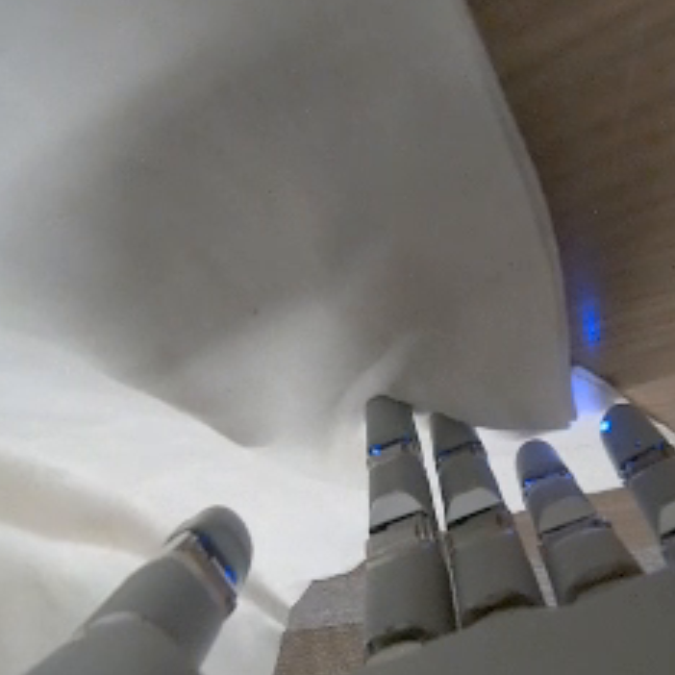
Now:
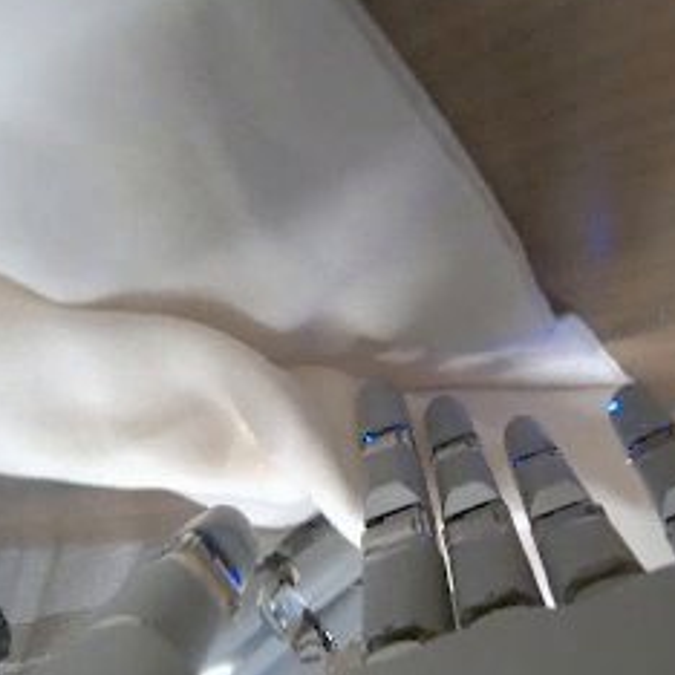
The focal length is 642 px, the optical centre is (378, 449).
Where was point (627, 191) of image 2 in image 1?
out of view
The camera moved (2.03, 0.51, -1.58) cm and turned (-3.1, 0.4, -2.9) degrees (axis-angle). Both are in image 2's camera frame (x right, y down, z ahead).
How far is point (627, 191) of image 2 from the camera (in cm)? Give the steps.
Match in image 1: out of view, so can't triangulate
Estimated depth ≈ 13.8 cm
